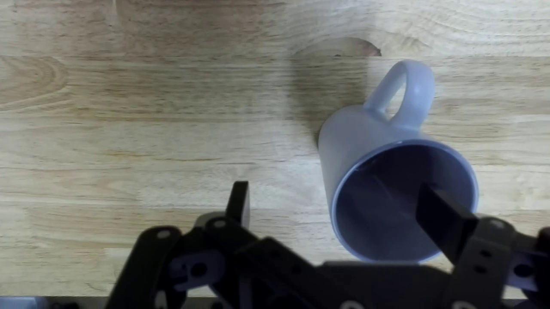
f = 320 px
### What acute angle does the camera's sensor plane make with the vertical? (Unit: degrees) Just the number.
69

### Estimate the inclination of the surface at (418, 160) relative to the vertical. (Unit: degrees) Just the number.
3

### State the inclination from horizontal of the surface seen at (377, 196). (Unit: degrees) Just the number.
88

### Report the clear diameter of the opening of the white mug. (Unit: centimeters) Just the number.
8

